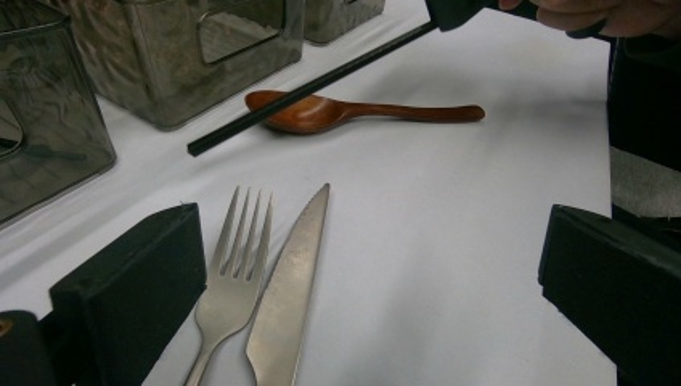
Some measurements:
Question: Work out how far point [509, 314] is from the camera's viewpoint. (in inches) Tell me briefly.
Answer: Point [509, 314] appears at a camera distance of 6.4 in.

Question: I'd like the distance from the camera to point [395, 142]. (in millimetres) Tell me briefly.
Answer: The z-distance from the camera to point [395, 142] is 244 mm.

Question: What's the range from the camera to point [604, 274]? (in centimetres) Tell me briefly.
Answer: Point [604, 274] sits 6.6 cm from the camera.

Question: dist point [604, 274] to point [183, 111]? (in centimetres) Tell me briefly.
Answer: The segment joining point [604, 274] and point [183, 111] has a length of 22.4 cm.

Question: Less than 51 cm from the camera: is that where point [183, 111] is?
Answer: Yes.

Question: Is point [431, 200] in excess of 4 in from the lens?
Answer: Yes.

